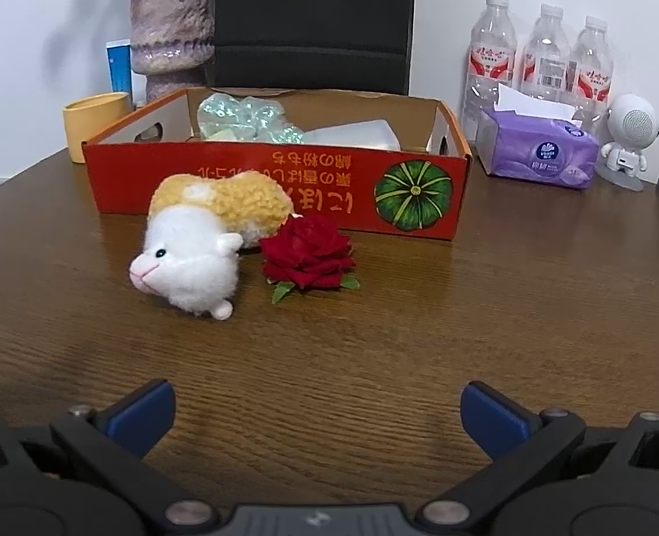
**How much further from the camera does point [658, 192] appear to be than the box located at [319, 195]?**
18.4 cm

**distance from camera to point [435, 95]?**
61.3 cm

**Tell me which of point [461, 445] and point [459, 36] sits nearer to the lens.**
point [461, 445]

**Point [424, 267] vs point [639, 363]: is the first one farther from the camera? Reply YES or NO.**
YES

**Kindly provide the distance between the box located at [319, 195] and point [658, 192].**
54.6 cm

**Tell me the distance between the camera and point [620, 174].**
52.8 cm

**how far is point [620, 174] from point [461, 445] in real life**
54.5 cm

